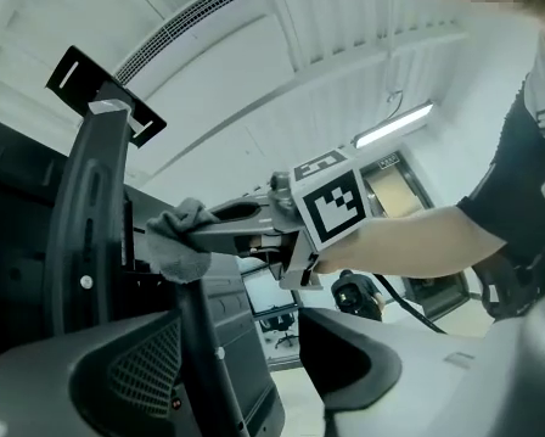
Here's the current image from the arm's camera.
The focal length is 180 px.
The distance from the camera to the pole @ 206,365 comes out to 149 millimeters.
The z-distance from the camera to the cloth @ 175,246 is 175 millimeters.
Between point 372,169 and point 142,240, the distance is 3538 millimeters.
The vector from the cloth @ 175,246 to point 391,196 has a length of 3431 millimeters.
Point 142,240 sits 288 millimeters from the camera.
